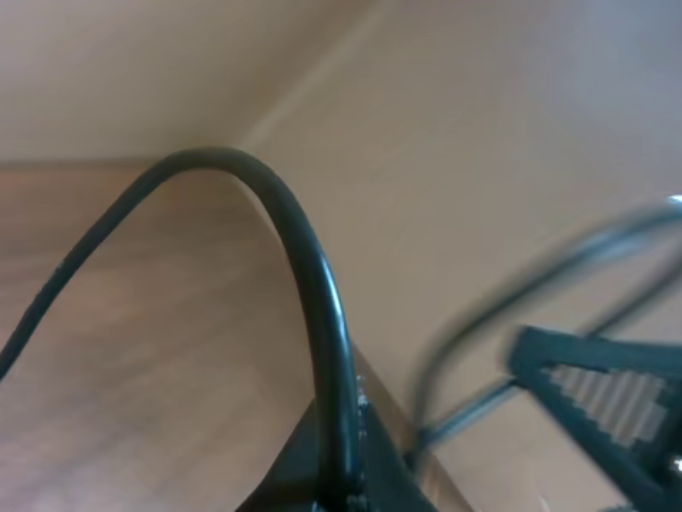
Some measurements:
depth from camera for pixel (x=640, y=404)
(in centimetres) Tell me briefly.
15.2 centimetres, roughly.
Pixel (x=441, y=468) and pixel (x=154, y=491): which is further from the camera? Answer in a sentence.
I'd go with pixel (x=441, y=468).
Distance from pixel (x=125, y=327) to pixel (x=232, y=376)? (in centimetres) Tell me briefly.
About 13.3 centimetres.
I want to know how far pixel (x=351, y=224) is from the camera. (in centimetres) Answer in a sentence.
The camera is 73.3 centimetres from pixel (x=351, y=224).
